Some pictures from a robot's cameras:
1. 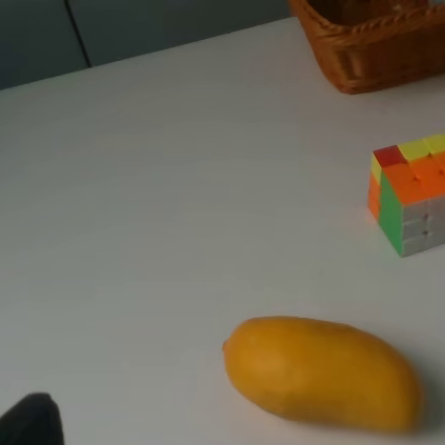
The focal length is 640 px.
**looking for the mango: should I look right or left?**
right

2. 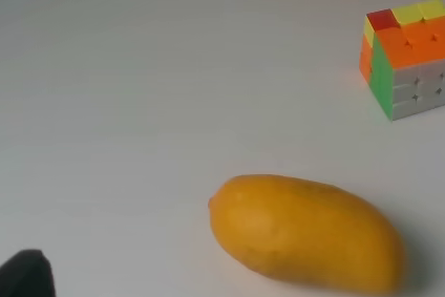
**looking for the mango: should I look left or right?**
right

